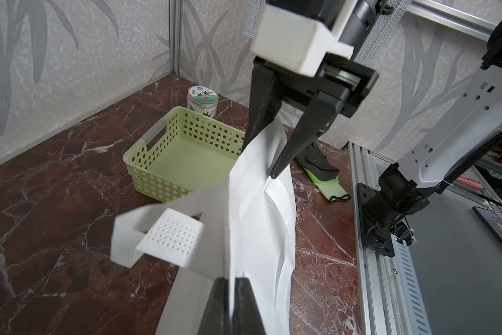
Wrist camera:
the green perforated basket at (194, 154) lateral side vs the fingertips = left
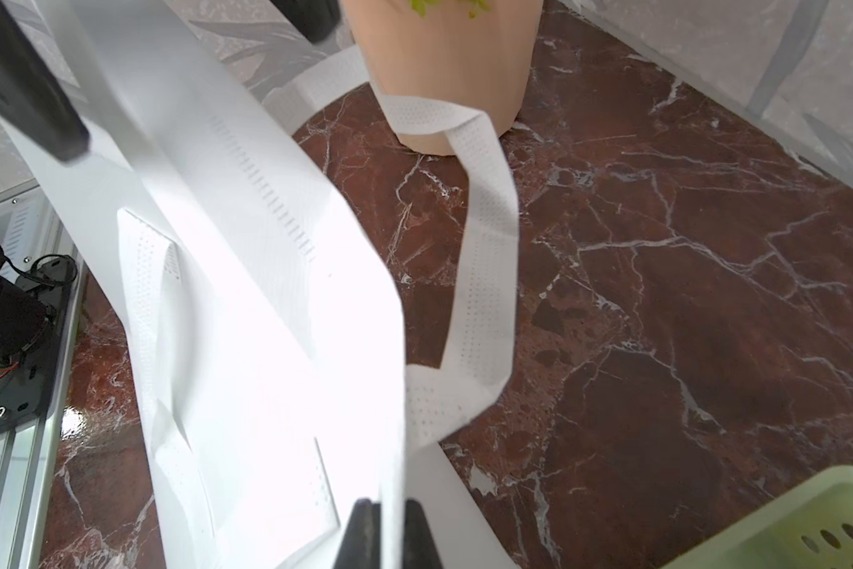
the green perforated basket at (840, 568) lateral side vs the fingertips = right
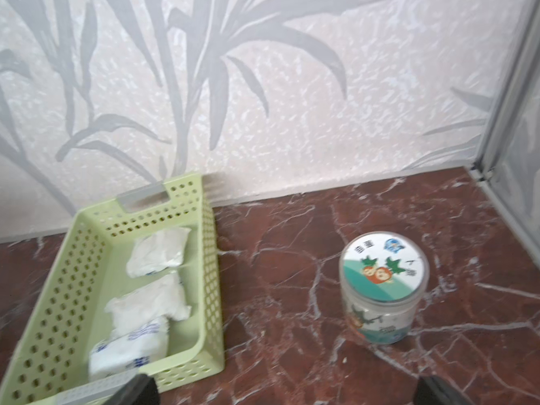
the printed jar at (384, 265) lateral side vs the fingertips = right
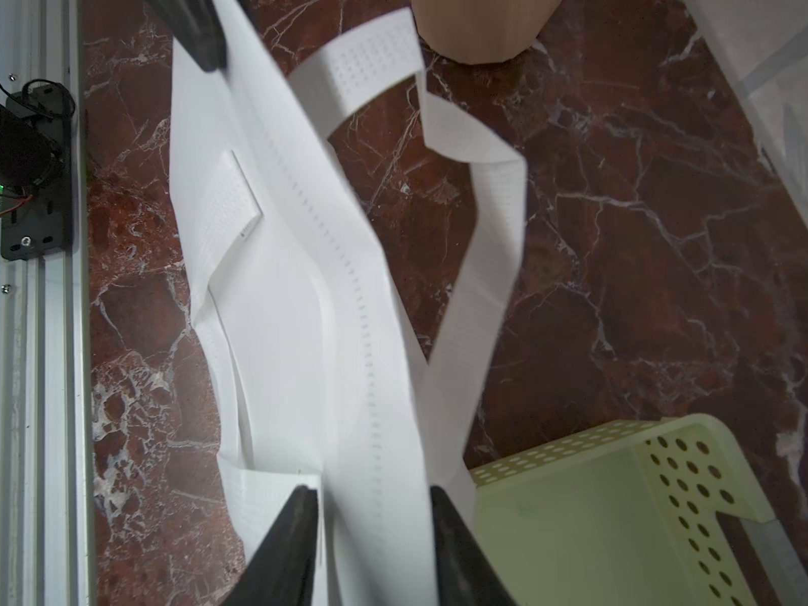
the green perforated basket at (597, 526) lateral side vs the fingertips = right
